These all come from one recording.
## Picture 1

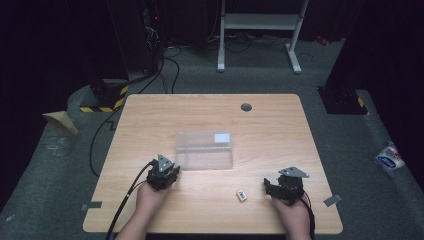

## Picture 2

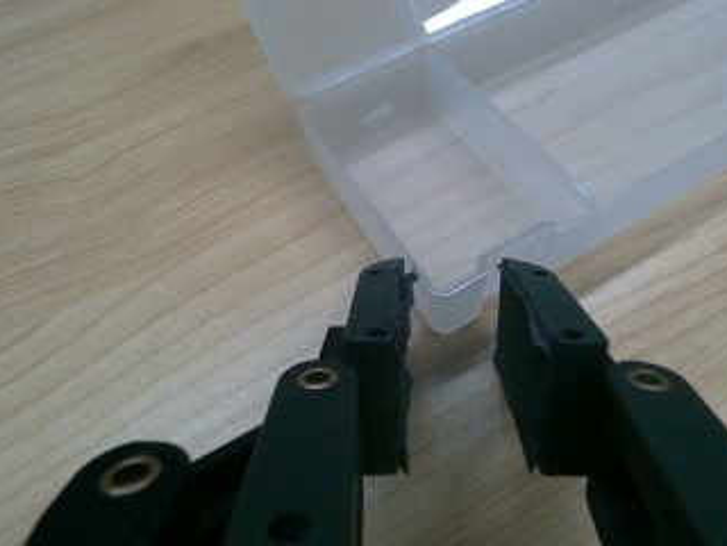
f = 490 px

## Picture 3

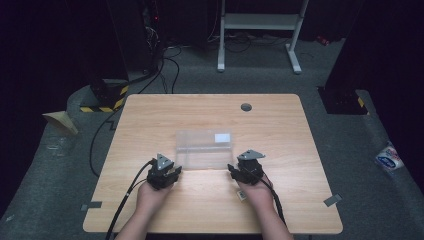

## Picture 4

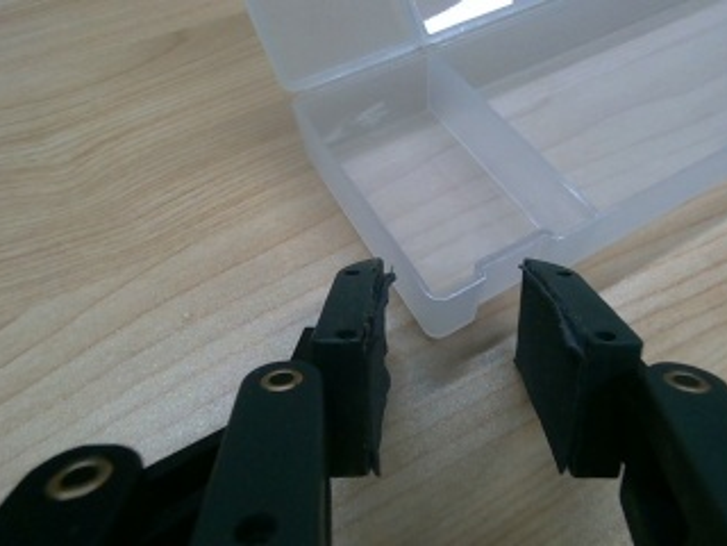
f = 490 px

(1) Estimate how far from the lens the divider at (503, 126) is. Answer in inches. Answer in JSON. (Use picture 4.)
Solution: {"value_in": 5.2}
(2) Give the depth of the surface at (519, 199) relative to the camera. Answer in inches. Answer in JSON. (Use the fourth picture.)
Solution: {"value_in": 5.1}
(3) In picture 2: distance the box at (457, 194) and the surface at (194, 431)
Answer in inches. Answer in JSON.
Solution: {"value_in": 3.4}
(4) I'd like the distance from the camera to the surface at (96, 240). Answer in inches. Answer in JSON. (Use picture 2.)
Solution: {"value_in": 5.7}
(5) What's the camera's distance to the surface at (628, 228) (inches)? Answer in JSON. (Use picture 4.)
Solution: {"value_in": 4.8}
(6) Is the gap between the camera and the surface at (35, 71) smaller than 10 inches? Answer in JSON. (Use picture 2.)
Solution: {"value": true}
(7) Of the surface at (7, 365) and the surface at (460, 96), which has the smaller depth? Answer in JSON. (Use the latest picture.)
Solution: {"value": "surface at (7, 365)"}
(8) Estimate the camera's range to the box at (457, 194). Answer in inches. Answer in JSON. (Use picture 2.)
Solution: {"value_in": 5.3}
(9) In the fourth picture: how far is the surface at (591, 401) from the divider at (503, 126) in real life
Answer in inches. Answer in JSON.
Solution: {"value_in": 3.5}
